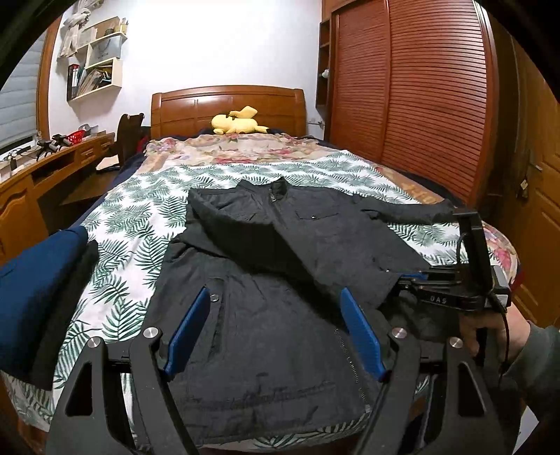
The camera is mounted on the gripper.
Query: Less than 2900 mm from the camera: is that where the yellow plush toy is? Return a boolean.
Result: true
Query: What depth does the camera see the surface at (267, 67) at (millimetres)? Just the number.
Result: 1554
Query: How far into the scene is the leaf-print bed at (140, 217), counting from the camera (millimetres)? Just the number.
Result: 497
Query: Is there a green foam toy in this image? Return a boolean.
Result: false
Query: What is the distance between the camera and the black jacket at (273, 336) (millimetres)? Just the number.
Result: 238
